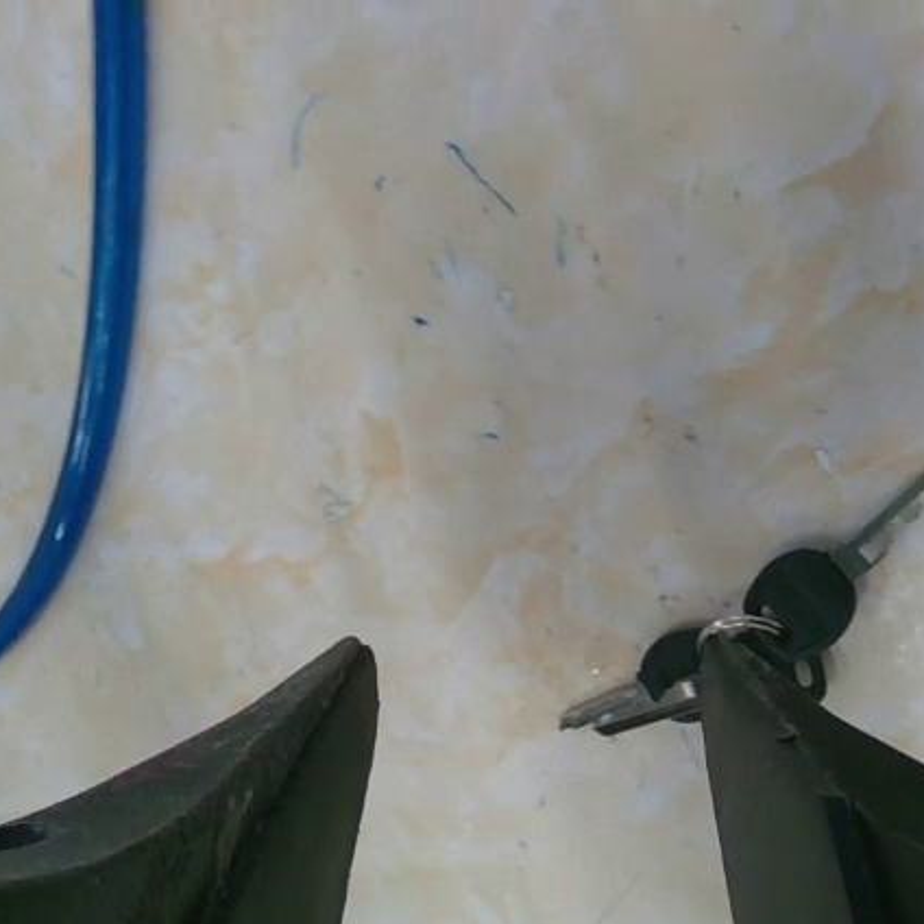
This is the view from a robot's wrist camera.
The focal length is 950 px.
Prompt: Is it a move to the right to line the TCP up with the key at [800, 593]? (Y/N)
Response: Y

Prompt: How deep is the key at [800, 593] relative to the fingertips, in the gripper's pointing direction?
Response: approx. 4.2 centimetres

